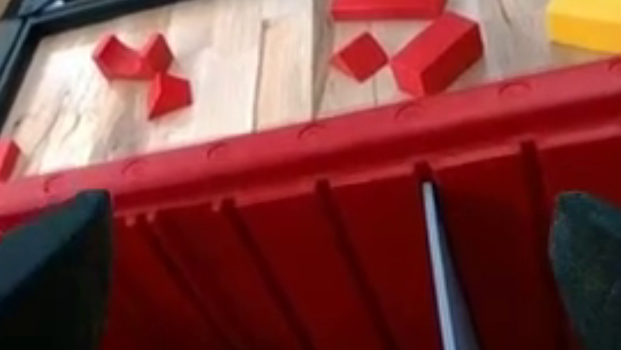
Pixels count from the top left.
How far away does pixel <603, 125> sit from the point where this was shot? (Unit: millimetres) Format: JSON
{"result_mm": 226}
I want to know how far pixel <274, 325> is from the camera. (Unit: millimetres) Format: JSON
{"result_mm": 304}
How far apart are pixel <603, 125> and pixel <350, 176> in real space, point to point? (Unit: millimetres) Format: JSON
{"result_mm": 78}
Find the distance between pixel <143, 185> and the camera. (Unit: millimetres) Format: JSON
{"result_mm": 254}
